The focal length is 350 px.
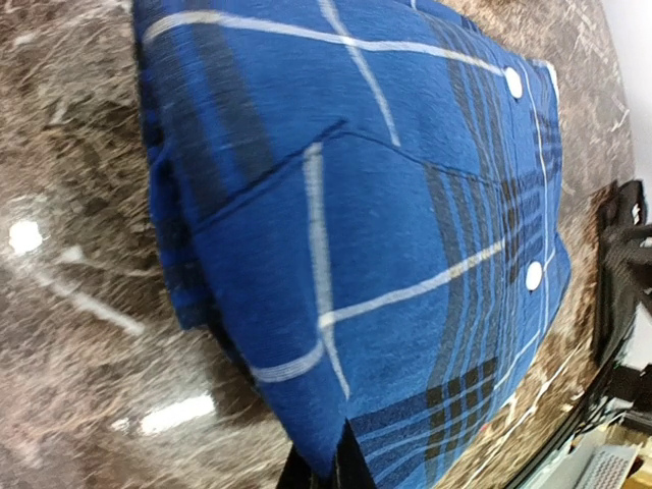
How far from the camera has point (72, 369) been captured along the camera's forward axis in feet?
0.372

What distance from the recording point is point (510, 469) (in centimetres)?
30.0

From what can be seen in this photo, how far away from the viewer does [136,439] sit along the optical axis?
0.127 m

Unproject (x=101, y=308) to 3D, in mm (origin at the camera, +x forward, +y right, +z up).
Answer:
(119, -85, -25)

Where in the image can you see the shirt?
(387, 224)

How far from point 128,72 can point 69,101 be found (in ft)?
0.086

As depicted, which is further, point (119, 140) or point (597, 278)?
point (597, 278)

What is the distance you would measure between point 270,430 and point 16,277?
0.136m

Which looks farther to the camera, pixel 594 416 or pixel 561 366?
pixel 594 416

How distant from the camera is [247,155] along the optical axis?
74 mm

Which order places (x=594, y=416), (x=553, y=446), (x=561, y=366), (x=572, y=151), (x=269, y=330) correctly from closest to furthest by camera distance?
(x=269, y=330) < (x=572, y=151) < (x=561, y=366) < (x=553, y=446) < (x=594, y=416)

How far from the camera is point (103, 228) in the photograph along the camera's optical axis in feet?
0.383

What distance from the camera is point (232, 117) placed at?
2.83 inches

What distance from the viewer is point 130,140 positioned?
0.386ft

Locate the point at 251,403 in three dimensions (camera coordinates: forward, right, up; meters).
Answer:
(0.152, -0.031, -0.074)

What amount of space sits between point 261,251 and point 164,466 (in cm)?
13.5

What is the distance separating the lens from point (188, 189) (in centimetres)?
7.2

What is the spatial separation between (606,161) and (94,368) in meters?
0.546
